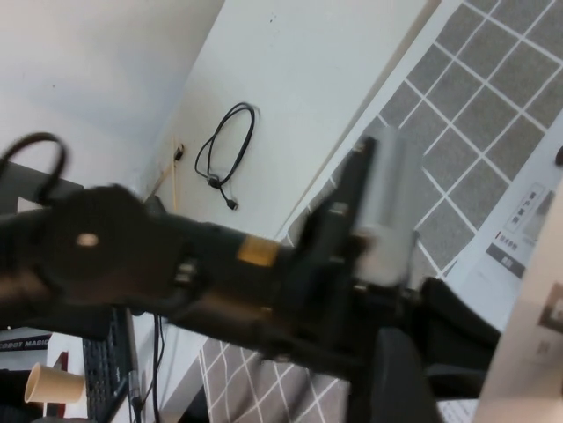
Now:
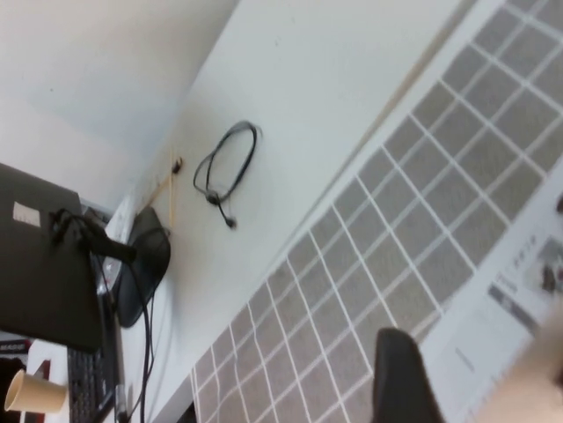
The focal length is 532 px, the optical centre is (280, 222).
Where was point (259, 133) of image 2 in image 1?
[257, 113]
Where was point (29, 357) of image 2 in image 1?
[48, 350]
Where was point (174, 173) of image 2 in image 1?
[176, 159]
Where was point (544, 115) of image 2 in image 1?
[542, 68]
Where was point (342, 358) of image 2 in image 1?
hidden
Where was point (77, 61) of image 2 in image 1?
[76, 54]
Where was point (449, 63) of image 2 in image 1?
[444, 25]
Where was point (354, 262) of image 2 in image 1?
hidden
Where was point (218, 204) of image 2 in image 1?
[219, 188]
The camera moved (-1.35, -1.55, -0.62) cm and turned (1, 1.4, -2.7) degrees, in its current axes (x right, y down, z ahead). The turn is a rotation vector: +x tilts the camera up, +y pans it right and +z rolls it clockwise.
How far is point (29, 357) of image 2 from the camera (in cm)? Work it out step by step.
Same point in image 1: (48, 350)
Lens distortion: small
Without the rotation = (48, 350) rotated by (-1, -1.4, 2.7) degrees = (25, 350)
Parallax in y = 350 - 357 = -7 px, too small to triangulate
Estimated depth ~ 128.3 cm
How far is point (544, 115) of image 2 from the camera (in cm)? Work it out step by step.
Same point in image 1: (542, 68)
Lens distortion: small
Without the rotation = (542, 68) rotated by (-1, -1.4, 2.7) degrees = (531, 92)
Parallax in y = 92 - 115 = -23 px
Pixels from centre = 92 - 222 = -130 px
Depth = (focal length * move down - pixels from centre * move ahead) / parallax = (532 * (-1.55) - (-130) * (-0.62)) / (-23) = (-824.6 - 80.6) / (-23) = -905.2 / (-23) = 39.4 cm
